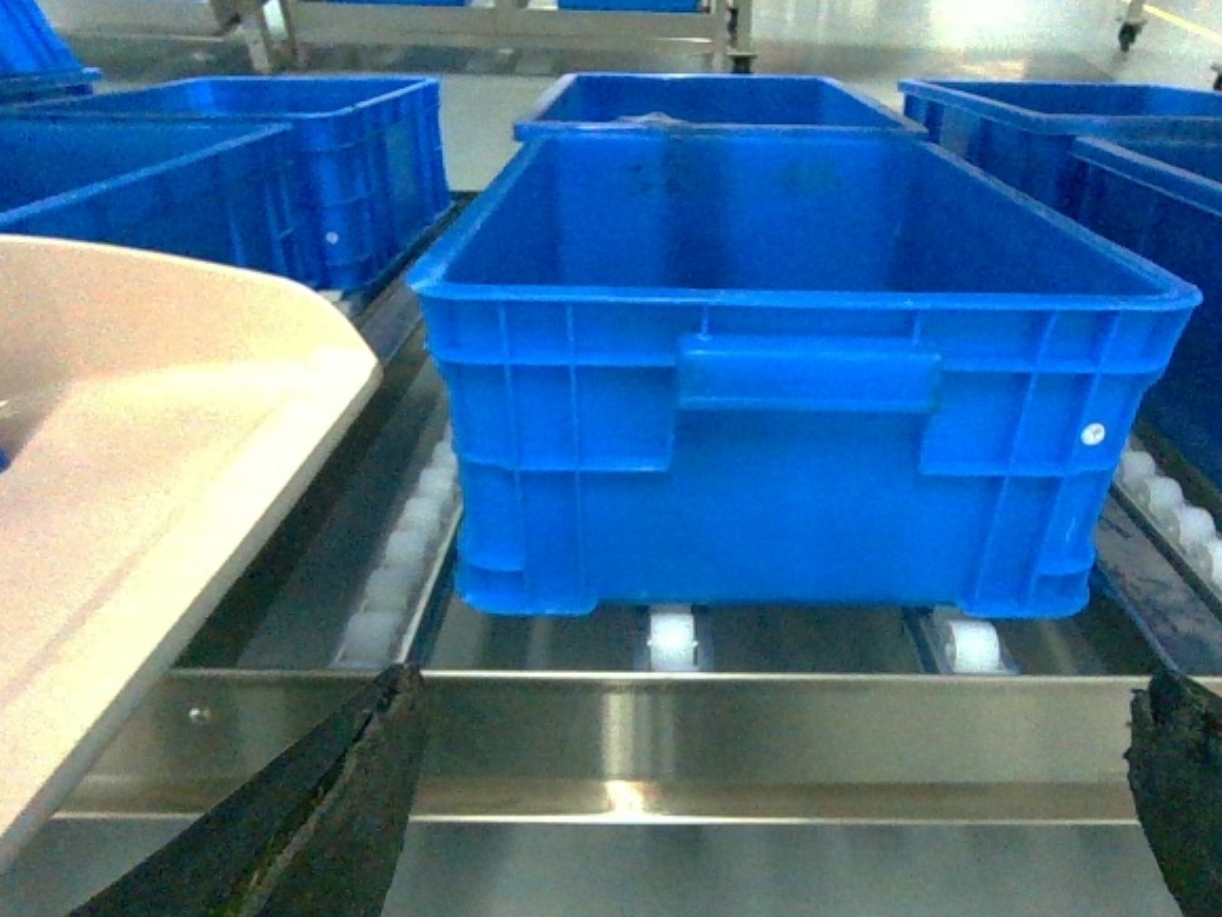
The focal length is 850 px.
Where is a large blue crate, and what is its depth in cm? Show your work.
Location: (799, 374)
Edge pixels: (442, 371), (1154, 377)
Size in pixels = √((1154 - 442)² + (377 - 371)²) = 712 px
Real size ≈ 30.2 cm
Distance = focal length · real size / size in pixels = 850 · 30.2 / 712 = 36.1 cm
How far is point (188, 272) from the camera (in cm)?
27.9
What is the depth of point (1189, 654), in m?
0.378
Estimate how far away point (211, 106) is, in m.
1.041
